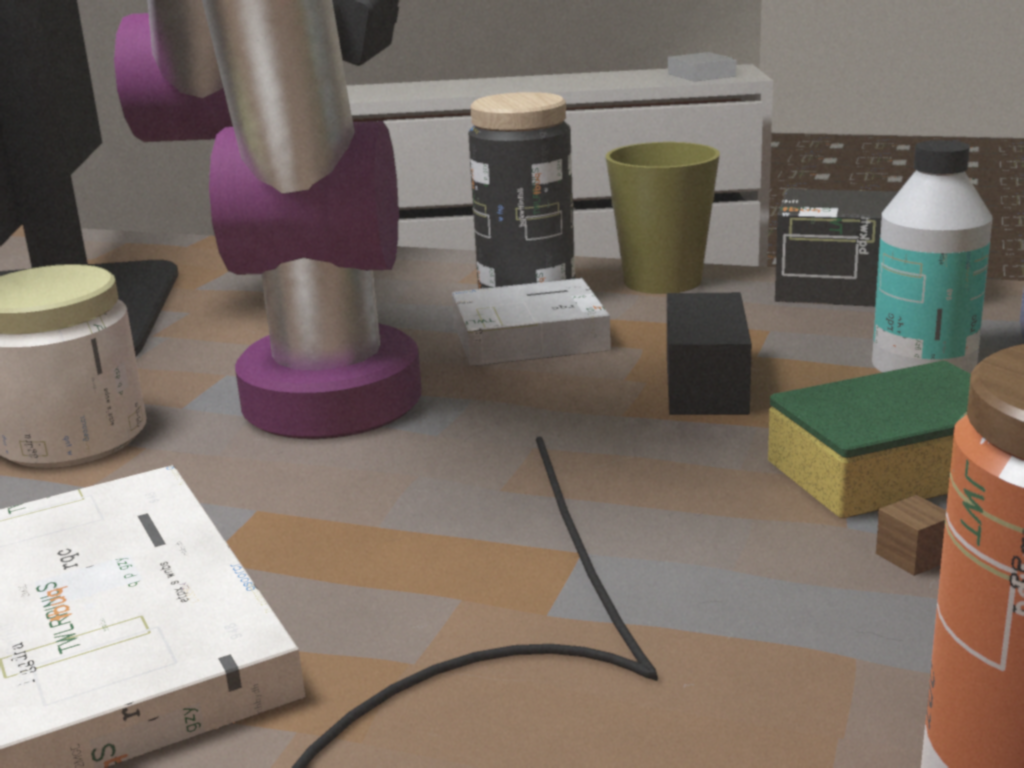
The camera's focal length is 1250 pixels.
For this image, determine the depth of the box at (708, 354). In centimeters, please.
70.4
From the camera, how far is pixel (152, 359) in centimeters?
84.5
Calculate the distance from pixel (563, 627) to pixel (228, 555). In centimeters, please.
15.1
